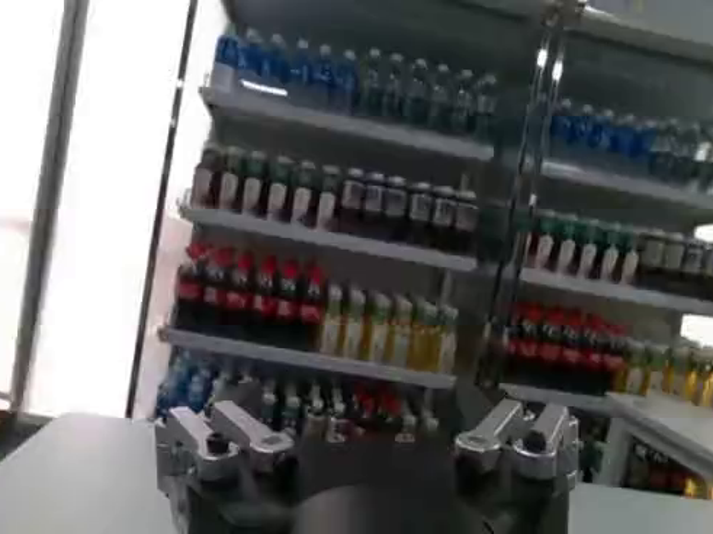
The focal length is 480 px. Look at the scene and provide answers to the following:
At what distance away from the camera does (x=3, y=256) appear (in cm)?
185.4

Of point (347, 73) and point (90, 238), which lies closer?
point (347, 73)

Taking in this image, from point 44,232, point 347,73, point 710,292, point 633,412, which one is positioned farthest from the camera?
point 44,232

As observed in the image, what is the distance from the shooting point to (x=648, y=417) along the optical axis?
1.204 metres

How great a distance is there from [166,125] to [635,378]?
1.931m

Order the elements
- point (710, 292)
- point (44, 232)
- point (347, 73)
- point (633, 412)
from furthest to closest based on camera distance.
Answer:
point (44, 232) > point (710, 292) > point (347, 73) > point (633, 412)

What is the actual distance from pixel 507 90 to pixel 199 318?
114.1cm

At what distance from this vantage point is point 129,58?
1.874m

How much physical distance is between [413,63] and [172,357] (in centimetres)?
124.2

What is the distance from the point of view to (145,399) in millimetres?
1573

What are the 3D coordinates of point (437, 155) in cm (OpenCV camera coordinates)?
(25.5, -35.1, 153.4)

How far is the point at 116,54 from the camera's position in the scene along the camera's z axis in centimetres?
186.6

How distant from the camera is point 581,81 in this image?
64.75 inches

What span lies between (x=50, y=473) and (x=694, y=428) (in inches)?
52.56

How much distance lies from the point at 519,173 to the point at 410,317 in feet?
1.670

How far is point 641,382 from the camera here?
1.555m

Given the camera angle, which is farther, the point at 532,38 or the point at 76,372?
the point at 76,372

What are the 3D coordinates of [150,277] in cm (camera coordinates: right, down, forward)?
(-54.3, 2.9, 123.0)

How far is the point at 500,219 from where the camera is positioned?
54.37 inches

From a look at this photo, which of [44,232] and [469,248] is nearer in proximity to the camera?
[469,248]

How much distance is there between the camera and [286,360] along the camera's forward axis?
4.509 feet

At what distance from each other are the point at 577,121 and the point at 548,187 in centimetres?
22.1

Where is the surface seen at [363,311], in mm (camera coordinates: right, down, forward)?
(19, 133, 1438)
